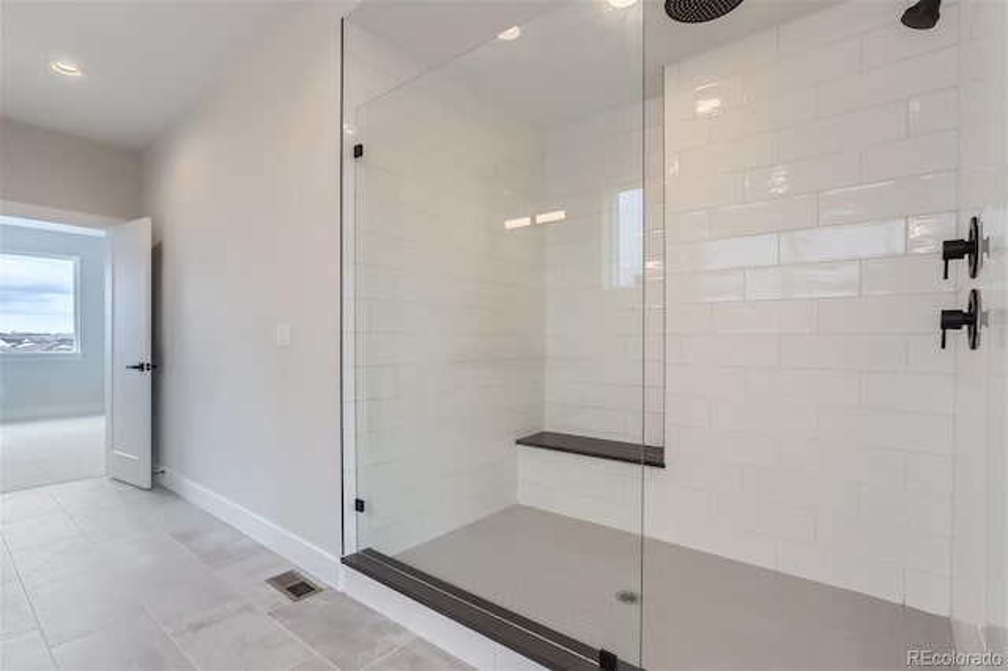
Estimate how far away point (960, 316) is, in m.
1.302
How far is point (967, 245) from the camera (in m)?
1.253
